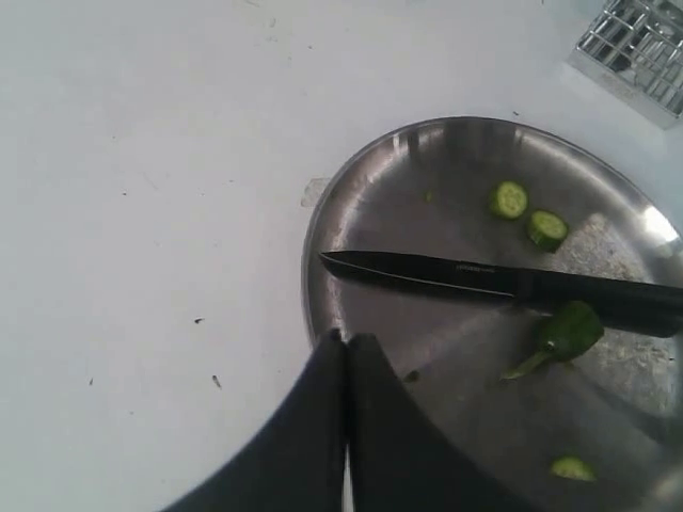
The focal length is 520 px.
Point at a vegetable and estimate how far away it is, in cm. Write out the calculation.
Position in the image: (574, 330)
Edges: (507, 379), (595, 313)
Size in pixels = sqrt((595 - 507)^2 + (379 - 313)^2) = 110 px
True size: about 6.0 cm
Distance = focal length * true size / size in pixels = 520 * 6.0 / 110 = 28.4 cm
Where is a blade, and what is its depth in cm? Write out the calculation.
Position in the image: (425, 274)
Edges: (323, 263), (517, 285)
Size in pixels = sqrt((517 - 323)^2 + (285 - 263)^2) = 195 px
True size: about 11.0 cm
Distance = focal length * true size / size in pixels = 520 * 11.0 / 195 = 29.3 cm
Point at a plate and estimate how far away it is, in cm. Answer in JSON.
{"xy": [411, 194], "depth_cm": 33.4}
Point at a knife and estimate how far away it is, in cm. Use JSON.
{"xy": [646, 308], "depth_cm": 29.6}
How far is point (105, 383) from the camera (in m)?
0.26
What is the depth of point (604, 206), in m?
0.35
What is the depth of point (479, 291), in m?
0.31
